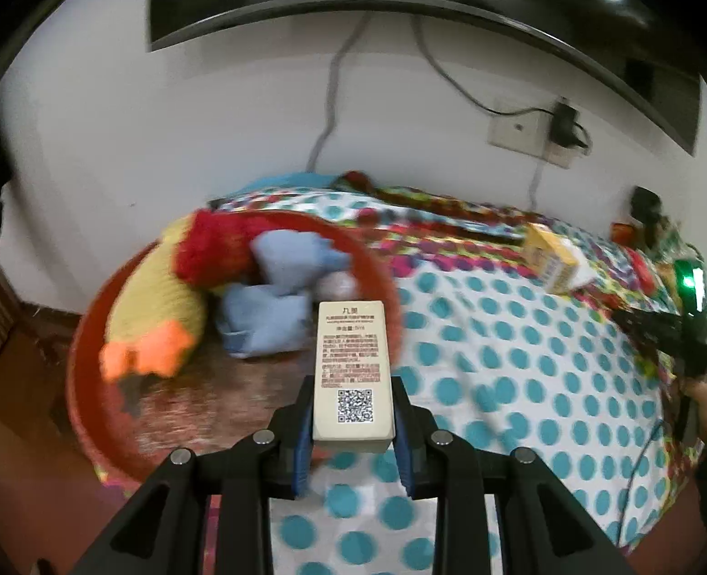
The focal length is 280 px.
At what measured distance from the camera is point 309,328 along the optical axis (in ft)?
0.80

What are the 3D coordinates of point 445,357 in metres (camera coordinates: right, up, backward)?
(0.078, -0.058, -0.221)

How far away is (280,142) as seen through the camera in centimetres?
41.1

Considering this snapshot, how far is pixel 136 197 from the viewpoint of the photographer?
482 mm

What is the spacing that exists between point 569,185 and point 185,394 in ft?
2.12

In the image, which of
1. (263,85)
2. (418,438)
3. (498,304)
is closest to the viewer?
(418,438)

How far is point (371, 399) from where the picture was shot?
0.308 ft

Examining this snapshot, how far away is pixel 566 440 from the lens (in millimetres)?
158

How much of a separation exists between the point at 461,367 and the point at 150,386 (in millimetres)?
270

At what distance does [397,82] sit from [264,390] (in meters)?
0.43

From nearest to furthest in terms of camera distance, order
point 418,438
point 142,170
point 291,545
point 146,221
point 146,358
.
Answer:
point 418,438, point 291,545, point 146,358, point 142,170, point 146,221

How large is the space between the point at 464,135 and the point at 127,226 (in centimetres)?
78.2

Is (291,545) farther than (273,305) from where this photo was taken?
No

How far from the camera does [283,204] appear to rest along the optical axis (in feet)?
1.20

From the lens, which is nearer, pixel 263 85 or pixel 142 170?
pixel 263 85

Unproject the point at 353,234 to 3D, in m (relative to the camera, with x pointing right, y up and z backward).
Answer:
(0.000, 0.055, -0.289)

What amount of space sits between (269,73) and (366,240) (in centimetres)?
31.4

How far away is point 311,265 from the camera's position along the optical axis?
0.21 meters

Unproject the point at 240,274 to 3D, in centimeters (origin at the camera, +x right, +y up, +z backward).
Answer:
(-9.4, 1.2, -21.9)

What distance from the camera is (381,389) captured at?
96mm

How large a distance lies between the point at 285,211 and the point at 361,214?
0.325 feet

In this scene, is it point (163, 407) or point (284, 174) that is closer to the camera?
point (163, 407)

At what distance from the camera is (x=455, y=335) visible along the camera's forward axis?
0.24 m
